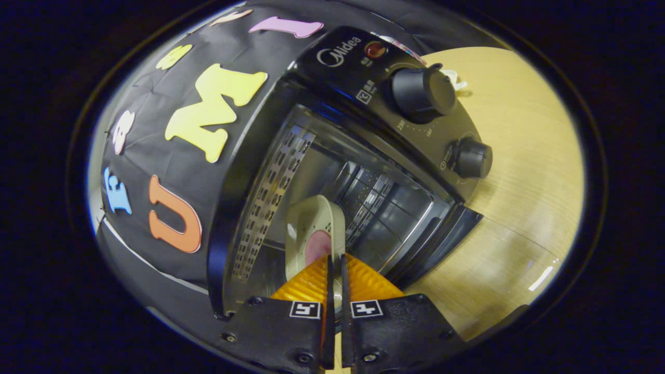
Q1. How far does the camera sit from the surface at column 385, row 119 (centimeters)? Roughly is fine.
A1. Around 7 centimeters

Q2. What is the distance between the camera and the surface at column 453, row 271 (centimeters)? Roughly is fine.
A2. Around 12 centimeters

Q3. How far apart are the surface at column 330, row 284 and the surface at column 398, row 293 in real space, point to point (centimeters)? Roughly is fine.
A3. Around 4 centimeters

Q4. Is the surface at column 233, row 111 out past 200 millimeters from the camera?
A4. Yep

